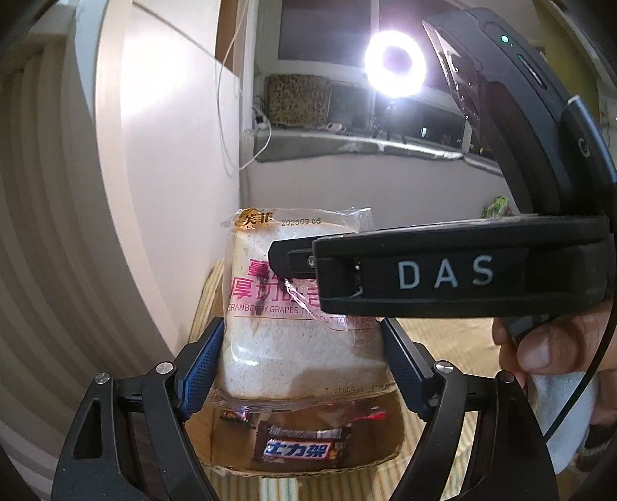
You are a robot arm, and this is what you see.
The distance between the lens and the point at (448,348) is 26.1 cm.
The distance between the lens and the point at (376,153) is 72.2 cm.
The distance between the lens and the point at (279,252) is 11.0 cm.
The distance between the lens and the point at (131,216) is 14.9 cm.
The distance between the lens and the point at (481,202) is 85.5 cm.
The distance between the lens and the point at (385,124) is 78.7 cm.
